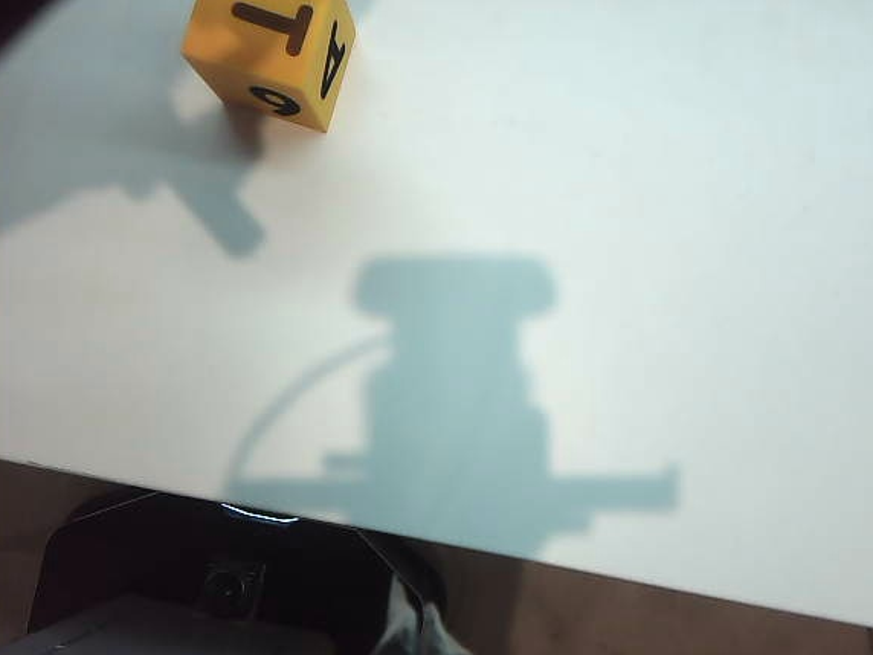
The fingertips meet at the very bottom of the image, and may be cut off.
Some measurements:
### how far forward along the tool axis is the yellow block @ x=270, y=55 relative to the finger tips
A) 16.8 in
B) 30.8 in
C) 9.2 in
C)

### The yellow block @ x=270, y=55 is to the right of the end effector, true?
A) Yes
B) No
B)

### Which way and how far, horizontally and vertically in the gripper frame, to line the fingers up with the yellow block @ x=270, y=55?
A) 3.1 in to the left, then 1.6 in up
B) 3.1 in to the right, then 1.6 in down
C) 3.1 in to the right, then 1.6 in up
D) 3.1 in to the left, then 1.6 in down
A)

